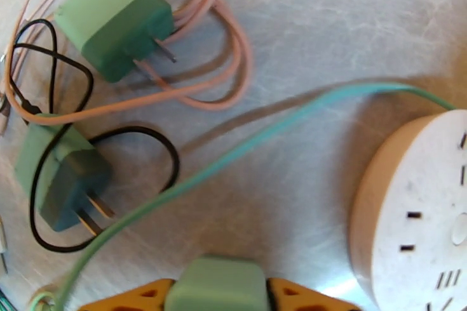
From the camera's view, which way should the gripper move to get away from the round white socket @ column 416, row 223: left or right?
Answer: left
If the round white socket @ column 416, row 223 is tapped gently on its right side as the camera sees it, so it shifts a bit, are the pale green plug @ column 215, row 298 and the round white socket @ column 416, row 223 closer together or further apart afterwards?
Answer: closer together
